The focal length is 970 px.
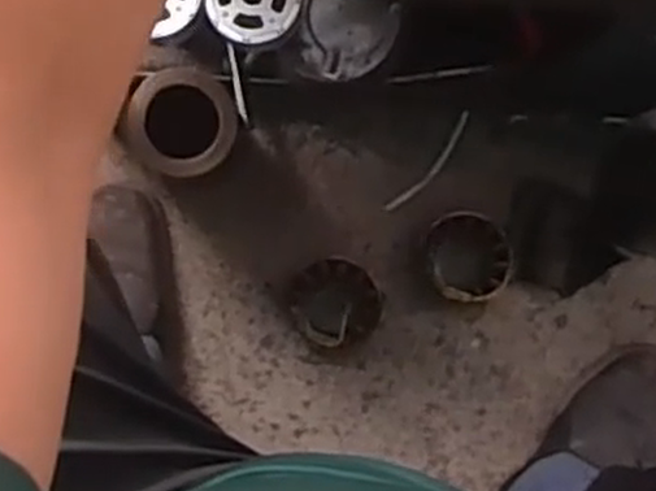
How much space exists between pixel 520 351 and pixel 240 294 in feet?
0.908

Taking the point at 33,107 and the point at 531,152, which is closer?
the point at 33,107

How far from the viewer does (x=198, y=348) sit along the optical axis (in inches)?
36.23

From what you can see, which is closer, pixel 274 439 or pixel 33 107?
pixel 33 107

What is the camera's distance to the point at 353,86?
909mm

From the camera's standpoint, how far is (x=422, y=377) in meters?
0.934

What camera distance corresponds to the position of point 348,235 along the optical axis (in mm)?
936

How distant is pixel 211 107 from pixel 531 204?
329mm

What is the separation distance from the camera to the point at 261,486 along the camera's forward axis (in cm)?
50.8

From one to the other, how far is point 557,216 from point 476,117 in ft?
0.404

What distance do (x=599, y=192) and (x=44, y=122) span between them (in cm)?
79.1

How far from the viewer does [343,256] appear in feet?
3.078

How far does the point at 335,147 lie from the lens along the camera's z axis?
947 mm

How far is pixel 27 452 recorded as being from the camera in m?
0.231

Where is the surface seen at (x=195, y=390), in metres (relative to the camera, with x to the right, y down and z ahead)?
(-0.126, 0.138, 0.916)

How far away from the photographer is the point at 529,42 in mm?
898

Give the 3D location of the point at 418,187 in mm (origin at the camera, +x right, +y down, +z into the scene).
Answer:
(87, -55, 930)

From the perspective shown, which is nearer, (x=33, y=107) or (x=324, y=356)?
(x=33, y=107)

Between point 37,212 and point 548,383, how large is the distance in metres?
0.775

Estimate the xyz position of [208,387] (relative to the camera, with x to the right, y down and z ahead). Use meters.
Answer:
(-0.114, 0.136, 0.923)

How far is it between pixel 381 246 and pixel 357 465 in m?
0.415
